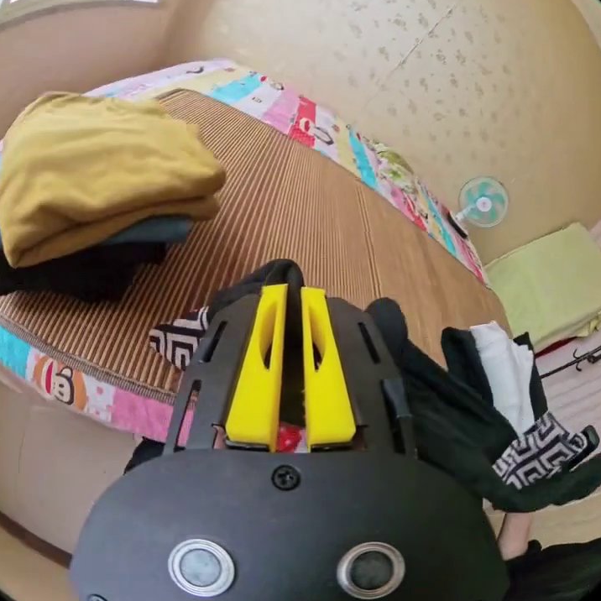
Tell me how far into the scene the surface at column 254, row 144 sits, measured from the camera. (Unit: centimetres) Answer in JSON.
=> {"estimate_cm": 58.3}
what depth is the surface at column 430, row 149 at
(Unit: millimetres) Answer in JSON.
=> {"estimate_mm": 1334}
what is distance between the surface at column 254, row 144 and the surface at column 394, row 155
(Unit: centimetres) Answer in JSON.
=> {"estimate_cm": 109.0}
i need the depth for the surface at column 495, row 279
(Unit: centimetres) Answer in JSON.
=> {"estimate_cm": 196.7}
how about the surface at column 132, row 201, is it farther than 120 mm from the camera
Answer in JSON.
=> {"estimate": true}
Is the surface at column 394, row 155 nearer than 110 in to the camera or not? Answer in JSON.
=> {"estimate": true}
